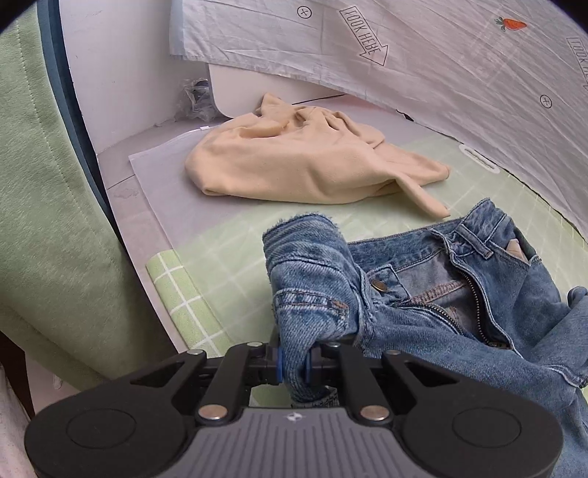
Between the point at (459,306) and the point at (175,48), which is further from where the shot was taken?
=> point at (175,48)
The point at (485,139) and the point at (144,378): which one is nearer to the camera?
=> point at (144,378)
Is the point at (266,334) at a shallower depth than the point at (88,132)?
=> Yes
Find the distance between the point at (246,156) and the camera. (Unit: inches) Roughly is fine.
=> 12
